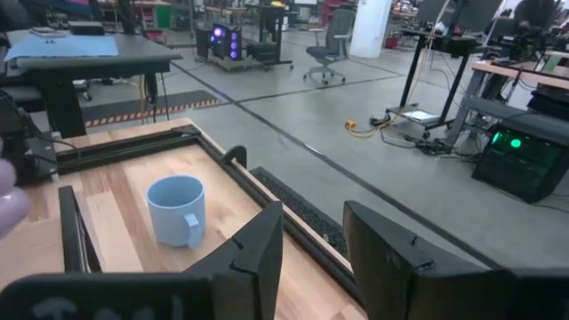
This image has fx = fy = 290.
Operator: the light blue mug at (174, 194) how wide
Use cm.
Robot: approx. 7.9 centimeters
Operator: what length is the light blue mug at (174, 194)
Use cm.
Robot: approx. 11.4 centimeters
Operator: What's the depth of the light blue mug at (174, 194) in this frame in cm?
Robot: approx. 48.0 centimeters
